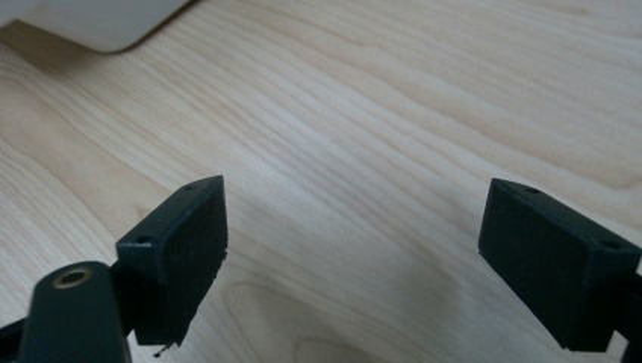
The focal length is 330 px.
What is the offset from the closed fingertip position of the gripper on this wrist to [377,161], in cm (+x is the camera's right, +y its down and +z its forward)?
(1.5, -1.5, 2.5)

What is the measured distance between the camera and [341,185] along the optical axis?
132mm

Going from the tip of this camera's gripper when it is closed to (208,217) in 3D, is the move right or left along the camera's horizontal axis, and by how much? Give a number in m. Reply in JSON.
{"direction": "left", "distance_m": 0.037}

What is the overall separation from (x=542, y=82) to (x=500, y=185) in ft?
0.34

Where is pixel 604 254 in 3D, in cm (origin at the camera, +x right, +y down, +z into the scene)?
(5.3, 1.4, 6.1)

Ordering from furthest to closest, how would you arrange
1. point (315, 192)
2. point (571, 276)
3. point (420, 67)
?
1. point (420, 67)
2. point (315, 192)
3. point (571, 276)

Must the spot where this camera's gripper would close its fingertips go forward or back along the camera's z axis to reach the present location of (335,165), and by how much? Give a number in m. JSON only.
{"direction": "forward", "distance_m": 0.024}

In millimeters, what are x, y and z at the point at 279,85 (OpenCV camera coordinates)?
(-20, -46, 157)

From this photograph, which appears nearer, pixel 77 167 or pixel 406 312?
pixel 406 312

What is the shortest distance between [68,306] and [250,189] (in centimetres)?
8.2

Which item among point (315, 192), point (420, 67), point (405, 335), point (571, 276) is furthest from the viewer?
point (420, 67)

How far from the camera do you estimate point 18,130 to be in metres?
0.15

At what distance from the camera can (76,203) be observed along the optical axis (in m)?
0.13

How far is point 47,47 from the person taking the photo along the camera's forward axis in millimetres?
170

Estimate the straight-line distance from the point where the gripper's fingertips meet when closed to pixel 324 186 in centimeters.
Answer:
2.1

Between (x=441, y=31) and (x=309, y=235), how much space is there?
0.436 ft

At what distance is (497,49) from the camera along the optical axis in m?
0.17

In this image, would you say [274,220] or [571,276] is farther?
[274,220]

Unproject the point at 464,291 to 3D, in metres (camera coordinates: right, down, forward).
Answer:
(0.049, 0.038, 0.113)

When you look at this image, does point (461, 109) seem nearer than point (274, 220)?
No

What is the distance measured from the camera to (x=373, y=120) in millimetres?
147

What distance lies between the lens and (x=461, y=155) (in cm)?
13.8

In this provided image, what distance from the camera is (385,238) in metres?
0.12

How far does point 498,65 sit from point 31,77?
0.23 m

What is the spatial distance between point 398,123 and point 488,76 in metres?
0.06

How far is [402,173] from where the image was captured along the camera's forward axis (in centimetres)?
13.4

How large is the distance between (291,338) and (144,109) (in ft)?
0.39
